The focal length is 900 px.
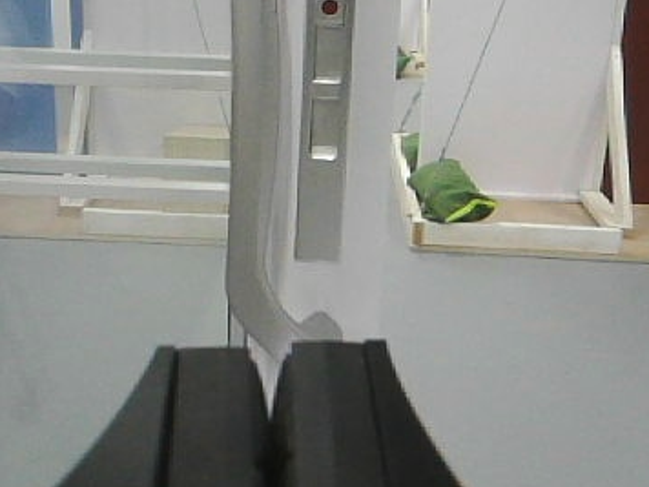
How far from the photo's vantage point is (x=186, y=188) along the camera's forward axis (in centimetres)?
63.1

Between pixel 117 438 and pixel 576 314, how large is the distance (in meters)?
2.438

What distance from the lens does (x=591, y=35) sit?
122.37 inches

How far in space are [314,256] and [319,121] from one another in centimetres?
7.9

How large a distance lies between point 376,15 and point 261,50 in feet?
0.213

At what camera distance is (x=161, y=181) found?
64.7cm

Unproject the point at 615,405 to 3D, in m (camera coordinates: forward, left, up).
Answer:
(2.003, -0.612, -0.341)

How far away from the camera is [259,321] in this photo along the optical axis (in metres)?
0.502

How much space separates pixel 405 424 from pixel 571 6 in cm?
319.0

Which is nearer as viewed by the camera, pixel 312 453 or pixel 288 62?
pixel 312 453

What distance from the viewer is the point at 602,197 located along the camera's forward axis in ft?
10.743

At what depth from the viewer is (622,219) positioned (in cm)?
310.3

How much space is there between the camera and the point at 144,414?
0.100m

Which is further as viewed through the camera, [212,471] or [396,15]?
[396,15]

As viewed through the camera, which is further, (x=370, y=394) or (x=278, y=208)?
(x=278, y=208)

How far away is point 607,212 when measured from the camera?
317.8 centimetres

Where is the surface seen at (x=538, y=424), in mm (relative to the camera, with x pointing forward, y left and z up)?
(1919, -434, -366)

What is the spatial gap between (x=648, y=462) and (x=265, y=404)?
1.856 m

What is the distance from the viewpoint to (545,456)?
1.802 metres

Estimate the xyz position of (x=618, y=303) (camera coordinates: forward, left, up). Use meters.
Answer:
(2.509, -0.784, -0.158)

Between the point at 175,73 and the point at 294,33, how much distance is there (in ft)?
0.604
